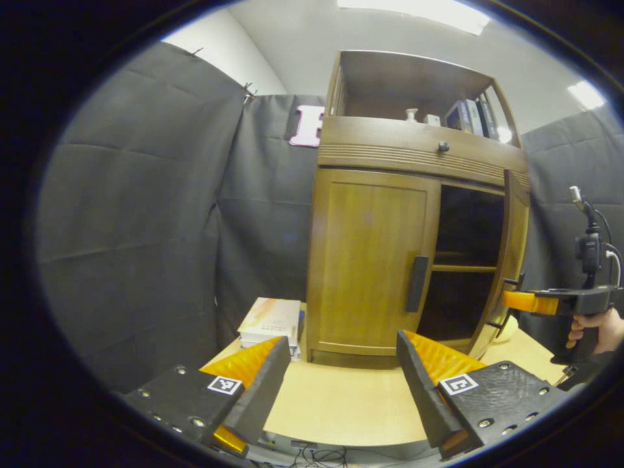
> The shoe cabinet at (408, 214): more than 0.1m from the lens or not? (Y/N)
Y
